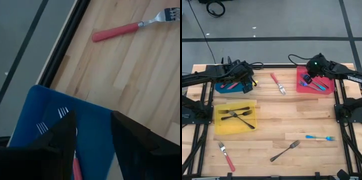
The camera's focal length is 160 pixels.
The blue tray seen at (96, 120) sits 316 millimetres from the camera.
From the viewpoint of this photo, pixel (48, 135) is 68 millimetres away.
The Euclidean distance from pixel (81, 82) to the blue tray seen at (96, 120) measures 84 millimetres.
Seen from the camera, pixel (93, 83) lies at a depth of 333 millimetres.
Relative to the camera, pixel (109, 10) sits at a depth of 355 millimetres.
